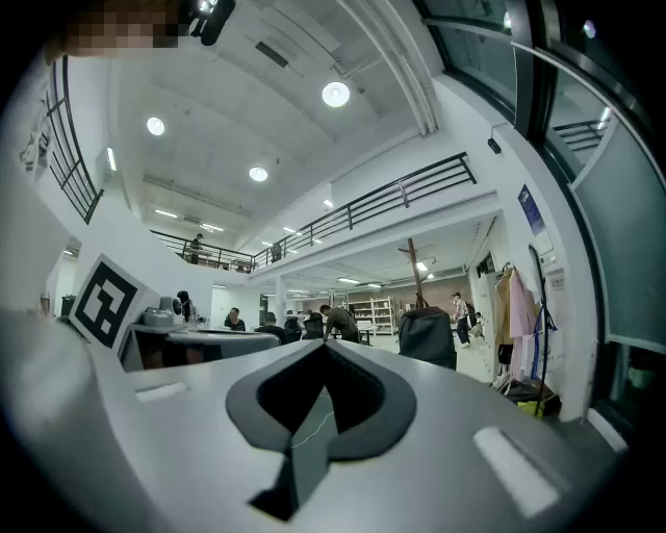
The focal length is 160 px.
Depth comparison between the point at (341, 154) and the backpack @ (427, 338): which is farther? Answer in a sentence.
Of the point at (341, 154) and the backpack @ (427, 338), the more distant from the viewpoint is the point at (341, 154).
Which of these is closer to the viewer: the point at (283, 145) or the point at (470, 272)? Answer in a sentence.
Comparing how far the point at (283, 145) and the point at (470, 272) are from the camera, the nearer is the point at (283, 145).
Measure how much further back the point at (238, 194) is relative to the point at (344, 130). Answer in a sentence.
The range offset of the point at (238, 194) beyond the point at (344, 130) is 2.08 meters.
